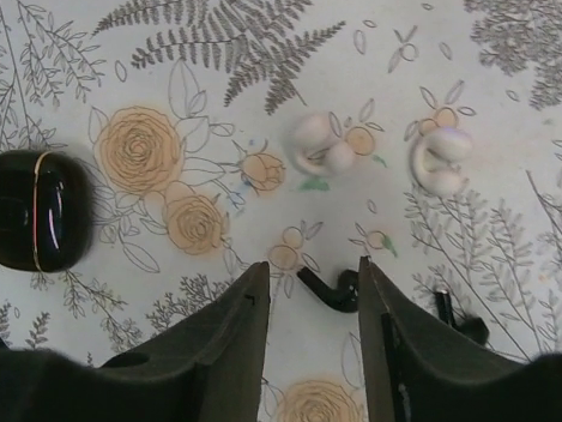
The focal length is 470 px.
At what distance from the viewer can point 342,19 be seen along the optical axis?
194 millimetres

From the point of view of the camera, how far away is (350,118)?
0.651ft

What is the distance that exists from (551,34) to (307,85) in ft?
0.33

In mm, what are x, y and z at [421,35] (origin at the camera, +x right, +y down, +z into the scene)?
(58, -72, 190)

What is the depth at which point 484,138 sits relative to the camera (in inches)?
7.46

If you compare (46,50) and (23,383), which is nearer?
(23,383)

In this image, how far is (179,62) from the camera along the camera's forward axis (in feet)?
0.68

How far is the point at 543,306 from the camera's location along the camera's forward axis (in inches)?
7.58

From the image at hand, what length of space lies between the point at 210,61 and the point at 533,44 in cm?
13.5

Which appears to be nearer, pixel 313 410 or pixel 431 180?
pixel 431 180

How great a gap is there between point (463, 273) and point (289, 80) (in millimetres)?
111

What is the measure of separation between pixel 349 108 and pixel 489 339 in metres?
0.12

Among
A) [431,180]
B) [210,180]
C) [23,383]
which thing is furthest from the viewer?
[210,180]

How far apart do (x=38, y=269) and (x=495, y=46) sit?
8.40 inches

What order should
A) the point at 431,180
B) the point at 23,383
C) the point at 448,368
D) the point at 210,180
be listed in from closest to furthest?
the point at 23,383, the point at 448,368, the point at 431,180, the point at 210,180

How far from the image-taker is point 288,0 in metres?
0.20

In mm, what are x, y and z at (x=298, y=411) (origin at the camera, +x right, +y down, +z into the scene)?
(8, 93, 217)

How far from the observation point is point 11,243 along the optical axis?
20.6cm

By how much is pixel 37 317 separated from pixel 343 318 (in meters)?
0.15

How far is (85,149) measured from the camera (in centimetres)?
22.0

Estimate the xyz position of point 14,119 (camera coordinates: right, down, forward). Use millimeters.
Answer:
(-122, -42, 225)

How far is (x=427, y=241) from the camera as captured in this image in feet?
0.65
